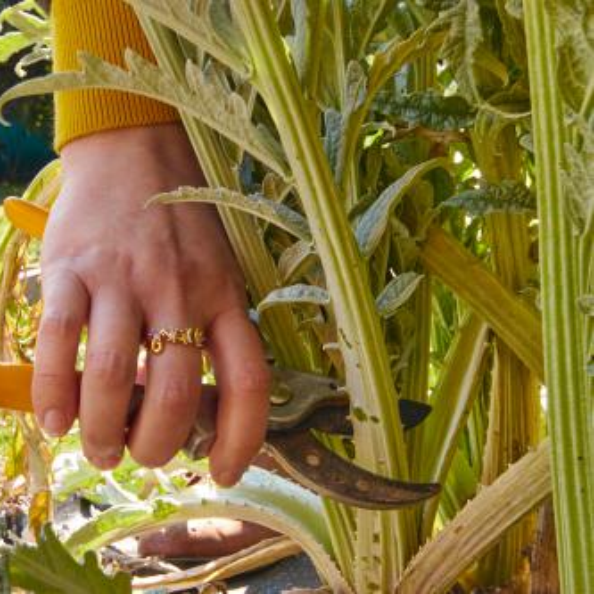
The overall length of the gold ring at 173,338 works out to 2.1 centimeters.
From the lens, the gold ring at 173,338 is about 59.9 centimeters away.
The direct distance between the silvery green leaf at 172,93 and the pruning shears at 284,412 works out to 12.4 centimeters.
